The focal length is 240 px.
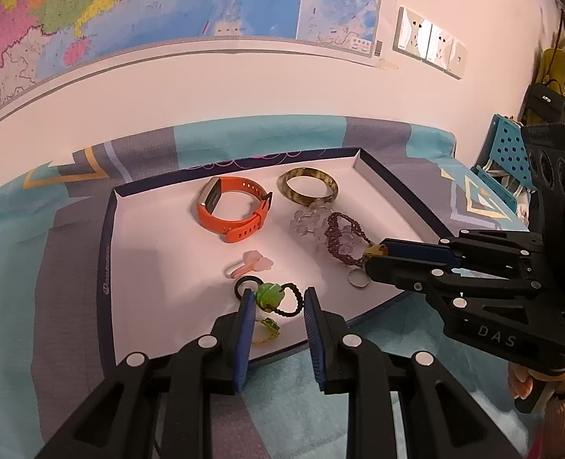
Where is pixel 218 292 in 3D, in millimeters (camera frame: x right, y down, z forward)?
(-46, 45, 166)

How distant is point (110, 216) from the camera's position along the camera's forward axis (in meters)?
0.174

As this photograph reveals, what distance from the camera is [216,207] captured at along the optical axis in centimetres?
22.8

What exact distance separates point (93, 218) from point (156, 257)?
0.345ft

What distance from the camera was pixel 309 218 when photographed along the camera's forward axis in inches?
8.87

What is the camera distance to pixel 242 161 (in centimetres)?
24.2

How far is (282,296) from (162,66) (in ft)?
0.919

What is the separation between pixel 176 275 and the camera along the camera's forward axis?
170 mm

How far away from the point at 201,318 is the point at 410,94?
0.491 meters

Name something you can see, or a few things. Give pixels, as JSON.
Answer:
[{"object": "green-bead hair tie", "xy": [271, 294]}]

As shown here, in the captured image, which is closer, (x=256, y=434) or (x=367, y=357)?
(x=367, y=357)

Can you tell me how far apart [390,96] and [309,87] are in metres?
0.171

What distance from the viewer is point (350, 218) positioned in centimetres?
21.9

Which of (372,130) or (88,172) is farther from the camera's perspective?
(372,130)

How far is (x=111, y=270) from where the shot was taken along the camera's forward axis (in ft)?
0.483

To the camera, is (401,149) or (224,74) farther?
(401,149)

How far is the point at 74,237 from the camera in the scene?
177 millimetres

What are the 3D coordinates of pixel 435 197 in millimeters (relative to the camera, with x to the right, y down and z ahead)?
(220, -47, 296)
